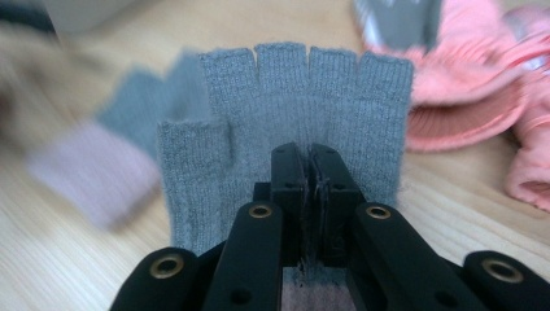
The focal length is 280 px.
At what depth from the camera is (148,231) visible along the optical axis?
17.8cm

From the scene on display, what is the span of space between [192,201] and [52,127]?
0.18 m

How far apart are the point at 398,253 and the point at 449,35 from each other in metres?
0.21

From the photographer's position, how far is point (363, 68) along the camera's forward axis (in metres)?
0.10

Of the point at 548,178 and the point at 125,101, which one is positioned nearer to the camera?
the point at 548,178

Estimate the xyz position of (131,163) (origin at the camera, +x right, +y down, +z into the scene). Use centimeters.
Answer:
(-10.4, 0.6, 20.4)

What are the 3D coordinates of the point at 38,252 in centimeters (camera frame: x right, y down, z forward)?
(-14.6, 6.0, 17.3)

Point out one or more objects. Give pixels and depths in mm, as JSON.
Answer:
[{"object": "grey fingerless glove", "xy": [286, 110], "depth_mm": 114}]

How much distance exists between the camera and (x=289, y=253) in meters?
0.08

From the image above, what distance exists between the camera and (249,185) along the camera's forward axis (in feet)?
0.38

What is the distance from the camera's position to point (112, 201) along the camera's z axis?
189 mm

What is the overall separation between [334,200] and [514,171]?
0.513 ft

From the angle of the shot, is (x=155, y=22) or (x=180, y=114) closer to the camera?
(x=180, y=114)

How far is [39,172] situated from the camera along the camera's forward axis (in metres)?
0.20

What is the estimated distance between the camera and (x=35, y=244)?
0.577ft

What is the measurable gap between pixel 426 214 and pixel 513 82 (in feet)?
0.32

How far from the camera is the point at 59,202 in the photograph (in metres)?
0.19

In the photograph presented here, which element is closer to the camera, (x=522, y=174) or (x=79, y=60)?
(x=522, y=174)
